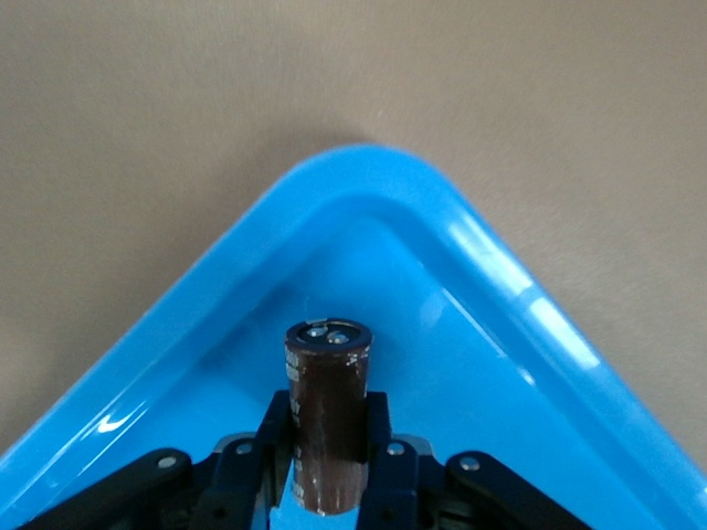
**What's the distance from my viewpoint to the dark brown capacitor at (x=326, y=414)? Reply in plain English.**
The dark brown capacitor at (x=326, y=414) has a depth from the camera of 135mm.

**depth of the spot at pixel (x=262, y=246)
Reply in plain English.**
The depth of the spot at pixel (x=262, y=246) is 126mm.

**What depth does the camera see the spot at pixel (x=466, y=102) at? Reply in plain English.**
From where the picture was taken, the spot at pixel (x=466, y=102) is about 147mm away.

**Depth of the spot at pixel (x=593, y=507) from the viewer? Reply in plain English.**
The depth of the spot at pixel (x=593, y=507) is 184mm.

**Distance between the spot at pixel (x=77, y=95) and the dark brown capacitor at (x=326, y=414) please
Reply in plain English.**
A straight line from the spot at pixel (x=77, y=95) to the dark brown capacitor at (x=326, y=414) would be 138mm long.

